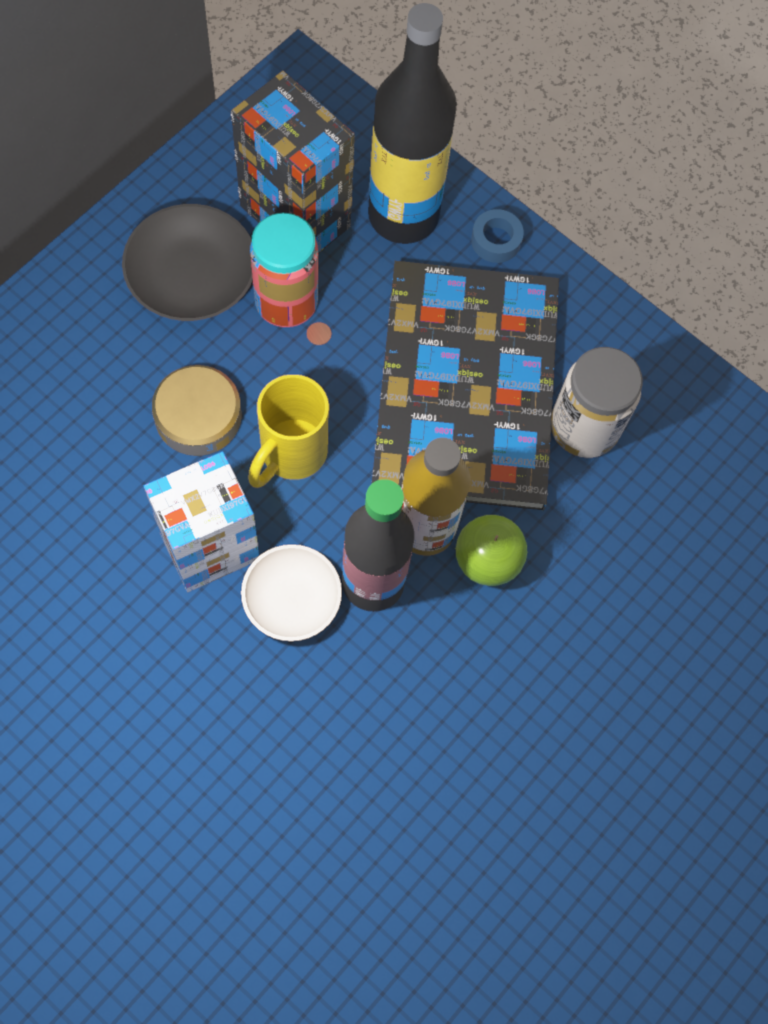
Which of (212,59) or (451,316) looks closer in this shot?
(451,316)

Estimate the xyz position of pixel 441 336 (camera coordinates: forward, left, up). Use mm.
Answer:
(1346, -58, 177)

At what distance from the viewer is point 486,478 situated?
4.254ft

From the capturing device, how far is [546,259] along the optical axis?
1403mm

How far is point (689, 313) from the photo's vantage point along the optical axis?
2385mm

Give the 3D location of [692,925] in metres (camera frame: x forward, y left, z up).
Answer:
(1.181, -0.273, -0.365)

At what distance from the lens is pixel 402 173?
1.282 meters

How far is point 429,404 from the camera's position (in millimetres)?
1320

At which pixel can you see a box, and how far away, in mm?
(204, 521), 1147 mm

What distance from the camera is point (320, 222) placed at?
1.338m

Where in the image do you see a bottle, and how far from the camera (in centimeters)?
(435, 495), 115.1 centimeters

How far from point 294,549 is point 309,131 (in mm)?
391

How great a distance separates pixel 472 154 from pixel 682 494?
1331 mm

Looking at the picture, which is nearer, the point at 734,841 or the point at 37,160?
the point at 734,841

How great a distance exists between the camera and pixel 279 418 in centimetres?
131.0

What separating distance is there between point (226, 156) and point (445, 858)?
0.761 m

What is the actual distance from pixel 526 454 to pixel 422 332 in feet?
0.541

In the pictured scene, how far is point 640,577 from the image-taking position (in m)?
1.289

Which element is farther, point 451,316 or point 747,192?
point 747,192
